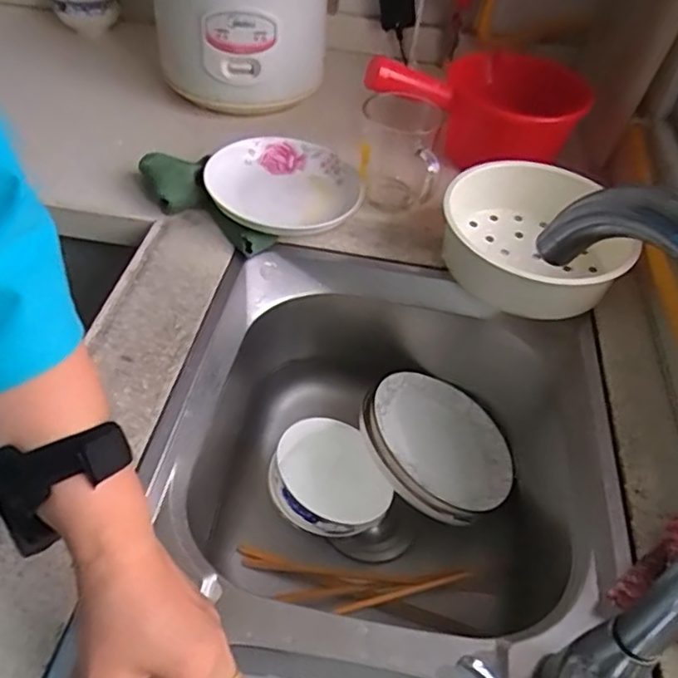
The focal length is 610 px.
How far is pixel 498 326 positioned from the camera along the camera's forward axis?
2.126 feet

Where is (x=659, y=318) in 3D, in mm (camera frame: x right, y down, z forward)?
(308, -20, 590)

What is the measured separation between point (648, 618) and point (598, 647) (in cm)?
3.8

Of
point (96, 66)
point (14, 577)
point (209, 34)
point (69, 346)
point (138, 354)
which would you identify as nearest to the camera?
point (69, 346)

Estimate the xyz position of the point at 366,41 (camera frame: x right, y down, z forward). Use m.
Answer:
(0.044, -0.466, 0.960)

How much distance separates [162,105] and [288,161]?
1.330 feet

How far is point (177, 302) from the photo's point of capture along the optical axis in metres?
0.593

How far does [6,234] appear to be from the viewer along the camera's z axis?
29.3 centimetres

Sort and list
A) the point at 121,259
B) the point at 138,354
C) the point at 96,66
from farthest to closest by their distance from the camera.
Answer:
1. the point at 96,66
2. the point at 121,259
3. the point at 138,354

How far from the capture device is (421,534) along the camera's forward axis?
2.121 feet

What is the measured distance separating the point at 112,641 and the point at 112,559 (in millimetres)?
40

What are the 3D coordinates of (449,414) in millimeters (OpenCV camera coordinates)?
(129, 87, 711)

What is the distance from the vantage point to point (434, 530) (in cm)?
64.6

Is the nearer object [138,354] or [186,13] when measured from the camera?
[138,354]

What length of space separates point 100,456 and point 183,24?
631 millimetres

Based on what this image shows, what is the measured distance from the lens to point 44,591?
40.6 cm

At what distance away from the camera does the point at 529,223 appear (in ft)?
2.296

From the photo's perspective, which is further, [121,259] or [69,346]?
[121,259]

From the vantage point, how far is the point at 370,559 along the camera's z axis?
0.623 metres

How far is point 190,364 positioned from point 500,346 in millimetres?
326

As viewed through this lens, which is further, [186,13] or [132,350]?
[186,13]

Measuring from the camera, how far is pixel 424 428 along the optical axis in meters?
0.690

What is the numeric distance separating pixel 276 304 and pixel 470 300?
202 millimetres
